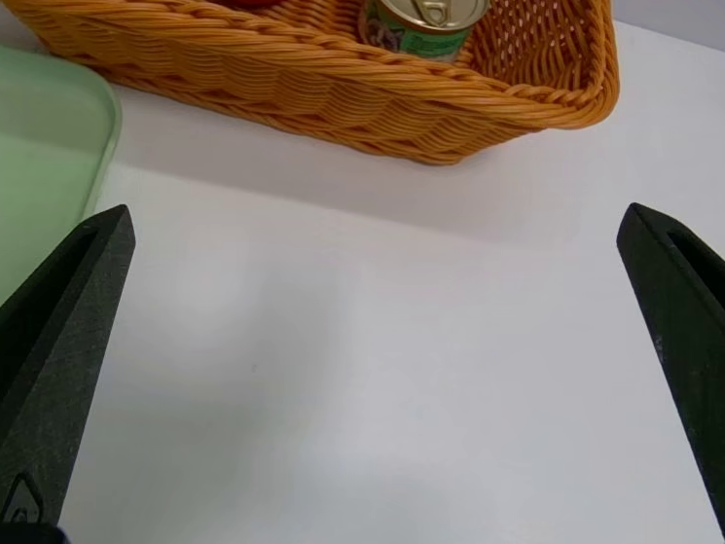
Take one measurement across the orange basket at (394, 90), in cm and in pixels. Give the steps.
Actual size ≈ 26.0 cm
Edge pixels: (33, 31), (612, 31)
Size in the image = 612 - 33 = 579 px
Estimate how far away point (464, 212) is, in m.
0.332
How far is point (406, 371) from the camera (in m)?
0.282
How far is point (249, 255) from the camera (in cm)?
29.2
